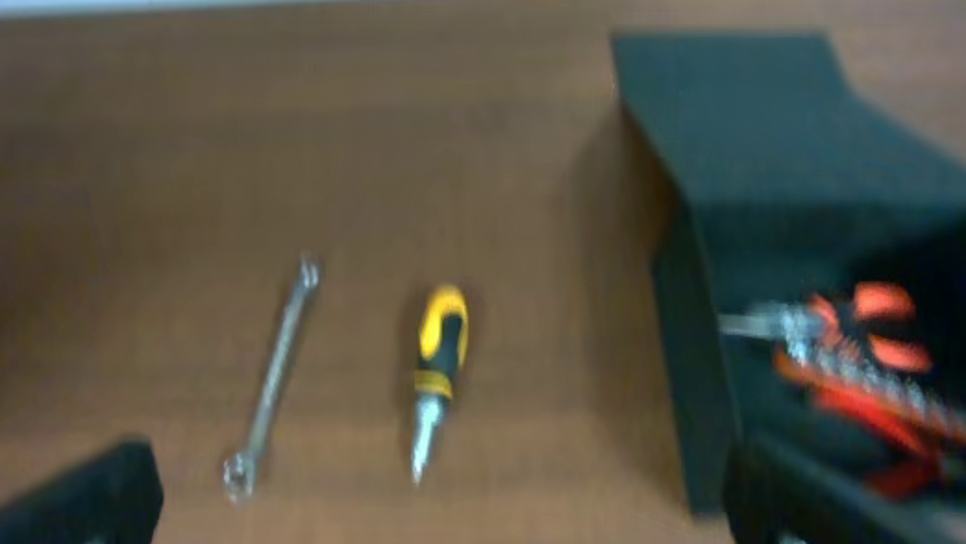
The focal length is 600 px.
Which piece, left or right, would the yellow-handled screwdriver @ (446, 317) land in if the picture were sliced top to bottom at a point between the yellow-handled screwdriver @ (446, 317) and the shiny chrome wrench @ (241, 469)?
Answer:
right
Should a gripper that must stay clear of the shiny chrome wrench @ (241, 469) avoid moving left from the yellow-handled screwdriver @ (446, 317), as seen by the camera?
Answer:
yes
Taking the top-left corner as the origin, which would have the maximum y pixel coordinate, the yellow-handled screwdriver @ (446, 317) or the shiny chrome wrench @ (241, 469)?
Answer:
the shiny chrome wrench
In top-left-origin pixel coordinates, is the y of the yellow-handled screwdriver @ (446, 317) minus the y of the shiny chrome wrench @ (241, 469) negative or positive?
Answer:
negative
